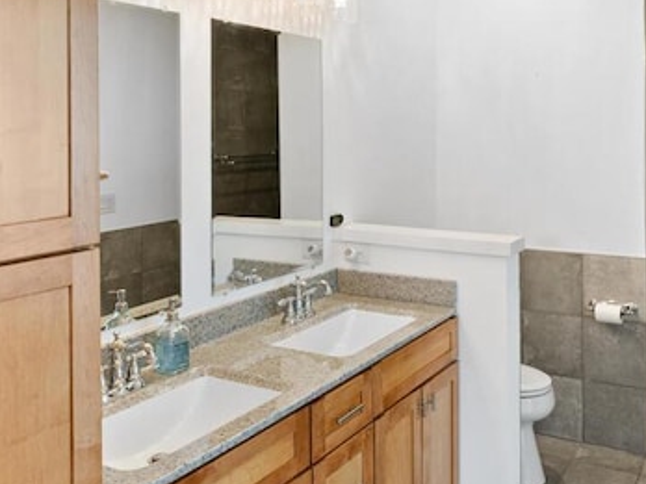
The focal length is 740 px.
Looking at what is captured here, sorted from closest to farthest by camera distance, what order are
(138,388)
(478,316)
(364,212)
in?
(138,388) < (478,316) < (364,212)

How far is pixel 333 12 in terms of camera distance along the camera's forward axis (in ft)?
9.33

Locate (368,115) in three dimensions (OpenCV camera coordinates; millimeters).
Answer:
(200, -545, 3197)

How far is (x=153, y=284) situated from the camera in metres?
2.21

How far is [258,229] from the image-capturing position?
262cm

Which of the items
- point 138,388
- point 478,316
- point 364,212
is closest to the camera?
point 138,388

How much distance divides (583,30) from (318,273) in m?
1.67

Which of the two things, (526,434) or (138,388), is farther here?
(526,434)

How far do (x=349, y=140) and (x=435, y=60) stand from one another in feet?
2.95

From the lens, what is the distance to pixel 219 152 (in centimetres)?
247

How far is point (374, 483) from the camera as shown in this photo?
210 cm

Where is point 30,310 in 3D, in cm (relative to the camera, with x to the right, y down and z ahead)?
(-42, 10, 113)

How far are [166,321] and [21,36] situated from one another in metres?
1.18

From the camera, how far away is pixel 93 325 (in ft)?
4.03

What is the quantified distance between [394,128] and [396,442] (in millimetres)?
1626

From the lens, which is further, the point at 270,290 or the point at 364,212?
the point at 364,212

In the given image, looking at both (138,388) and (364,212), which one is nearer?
(138,388)

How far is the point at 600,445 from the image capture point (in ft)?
11.1

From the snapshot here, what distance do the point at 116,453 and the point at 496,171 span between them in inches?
92.8

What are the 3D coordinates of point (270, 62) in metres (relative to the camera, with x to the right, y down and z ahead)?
(-0.18, -0.63, 2.63)

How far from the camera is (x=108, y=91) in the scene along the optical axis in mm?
2058

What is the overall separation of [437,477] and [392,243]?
83 centimetres

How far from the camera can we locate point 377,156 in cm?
328
